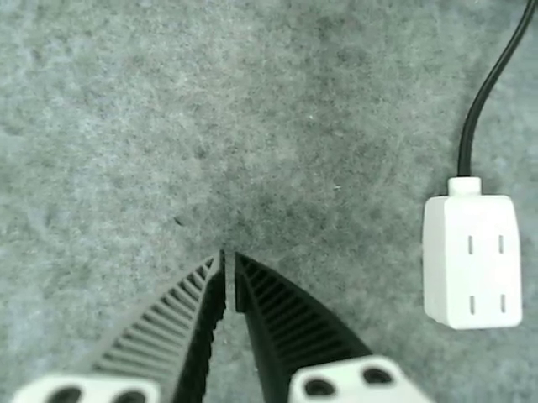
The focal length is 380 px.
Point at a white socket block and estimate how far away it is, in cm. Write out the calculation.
Position in the image: (469, 261)
Opposite edges: (469, 178), (473, 329)
Apparent size = sqrt((473 - 469)**2 + (329 - 178)**2) = 151 px
Physical size ~ 5.6 cm
Distance = focal length * physical size / apparent size = 380 * 5.6 / 151 = 14.1 cm
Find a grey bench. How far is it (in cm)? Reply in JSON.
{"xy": [150, 101], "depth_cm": 14.4}
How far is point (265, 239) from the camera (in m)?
0.149
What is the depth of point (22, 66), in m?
0.138
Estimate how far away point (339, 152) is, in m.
0.153
